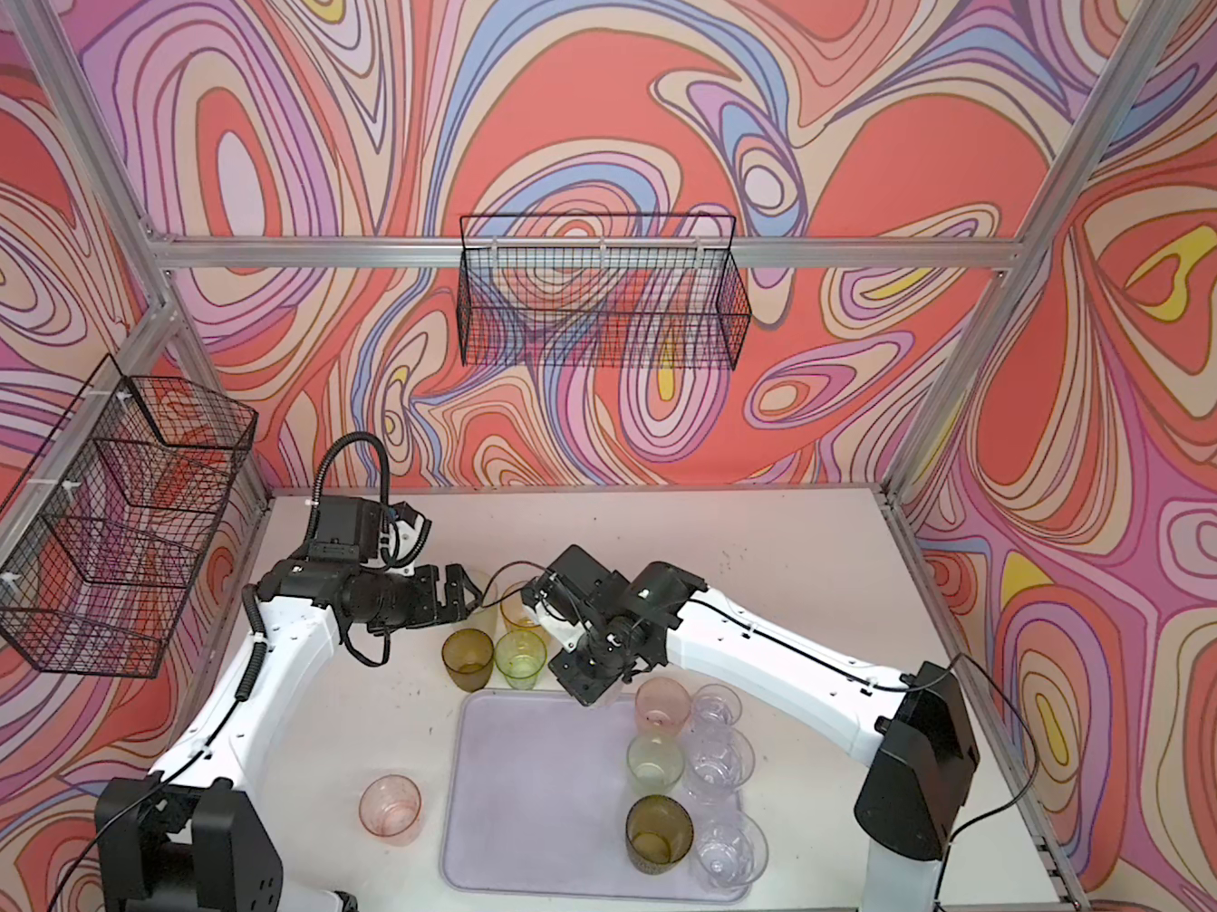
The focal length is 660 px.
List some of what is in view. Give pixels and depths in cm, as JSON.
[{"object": "pale green textured cup", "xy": [654, 763], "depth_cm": 89.5}, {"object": "small clear cup", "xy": [720, 705], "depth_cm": 90.8}, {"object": "pink cup back row", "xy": [662, 704], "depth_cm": 92.3}, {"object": "large clear cup", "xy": [732, 850], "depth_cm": 82.3}, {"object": "brown olive textured cup", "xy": [658, 830], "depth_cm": 83.4}, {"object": "pink cup near tray", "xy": [391, 806], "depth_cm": 86.2}]
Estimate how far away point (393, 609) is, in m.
0.710
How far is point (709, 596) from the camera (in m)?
0.574
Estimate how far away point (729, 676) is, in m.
0.553
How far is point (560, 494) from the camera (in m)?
1.254
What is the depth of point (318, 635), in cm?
55.2
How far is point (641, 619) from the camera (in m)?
0.570
